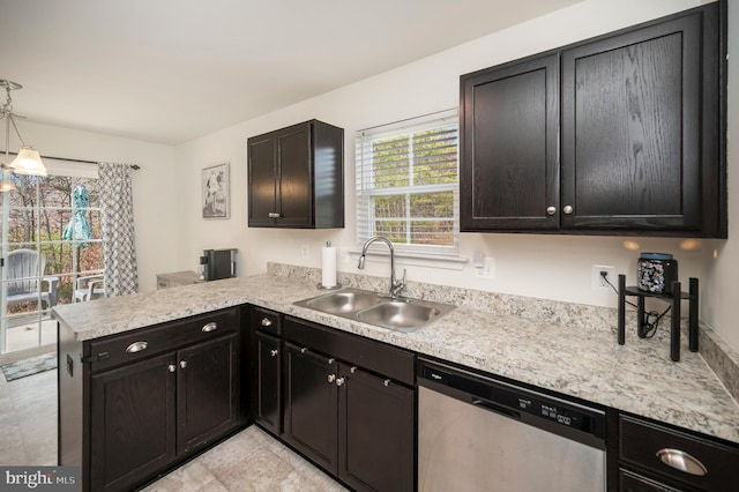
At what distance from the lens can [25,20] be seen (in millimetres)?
1668

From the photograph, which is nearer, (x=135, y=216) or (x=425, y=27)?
(x=425, y=27)

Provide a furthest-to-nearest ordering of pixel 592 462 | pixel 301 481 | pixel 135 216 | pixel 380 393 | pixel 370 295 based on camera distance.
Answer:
pixel 135 216
pixel 370 295
pixel 301 481
pixel 380 393
pixel 592 462

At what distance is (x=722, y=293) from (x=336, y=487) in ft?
6.22

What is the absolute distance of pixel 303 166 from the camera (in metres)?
2.30

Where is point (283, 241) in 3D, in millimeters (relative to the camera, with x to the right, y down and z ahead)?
(-800, -38, 3033)

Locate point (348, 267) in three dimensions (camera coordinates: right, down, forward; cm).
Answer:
(-17, 17, 253)

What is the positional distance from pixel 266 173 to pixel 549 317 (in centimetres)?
218

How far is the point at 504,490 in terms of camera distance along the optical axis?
1.16 meters

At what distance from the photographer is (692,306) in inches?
46.2

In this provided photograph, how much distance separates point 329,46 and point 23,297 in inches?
158

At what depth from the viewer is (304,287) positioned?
249 cm

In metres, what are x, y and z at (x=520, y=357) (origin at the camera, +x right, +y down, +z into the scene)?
(0.55, 0.41, 1.20)

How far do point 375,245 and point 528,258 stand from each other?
1023 millimetres

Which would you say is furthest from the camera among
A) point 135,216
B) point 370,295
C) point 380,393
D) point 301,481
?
point 135,216

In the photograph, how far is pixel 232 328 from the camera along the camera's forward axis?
2094 millimetres

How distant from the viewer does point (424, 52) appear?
6.59 feet

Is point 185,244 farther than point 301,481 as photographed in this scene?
Yes

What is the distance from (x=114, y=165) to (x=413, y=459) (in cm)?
432

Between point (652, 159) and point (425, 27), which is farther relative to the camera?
point (425, 27)

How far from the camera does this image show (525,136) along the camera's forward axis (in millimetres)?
1396

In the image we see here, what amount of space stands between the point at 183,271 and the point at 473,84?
4006mm

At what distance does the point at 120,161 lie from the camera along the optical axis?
12.8ft
